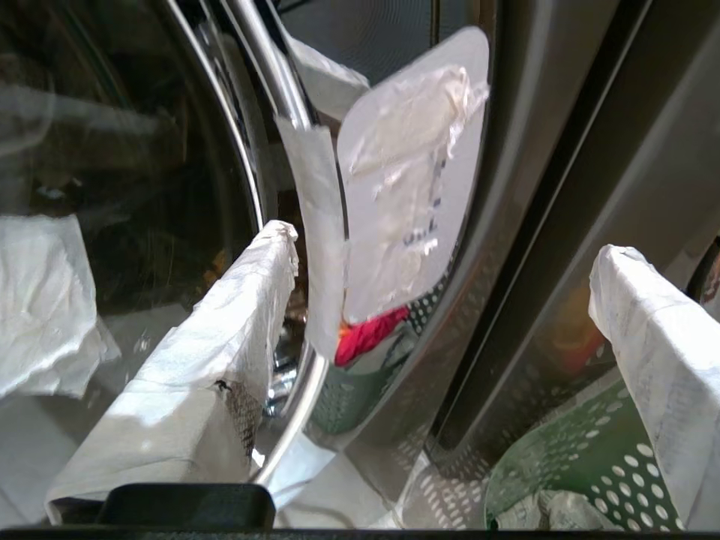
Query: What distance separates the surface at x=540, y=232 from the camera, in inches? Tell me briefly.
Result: The surface at x=540, y=232 appears at a camera distance of 10.8 in.
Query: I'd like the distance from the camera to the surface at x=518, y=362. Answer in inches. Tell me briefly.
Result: The z-distance from the camera to the surface at x=518, y=362 is 15.0 in.
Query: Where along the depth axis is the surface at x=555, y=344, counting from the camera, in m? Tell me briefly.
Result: From the lens, the surface at x=555, y=344 is about 0.364 m away.
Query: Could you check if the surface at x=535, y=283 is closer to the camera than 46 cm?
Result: yep
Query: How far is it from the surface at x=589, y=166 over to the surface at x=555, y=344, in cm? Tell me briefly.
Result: As the crow flies, the surface at x=589, y=166 to the surface at x=555, y=344 is 17.4 cm.
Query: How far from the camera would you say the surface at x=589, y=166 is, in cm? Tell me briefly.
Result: Along the camera's viewing axis, the surface at x=589, y=166 is 23.3 cm out.
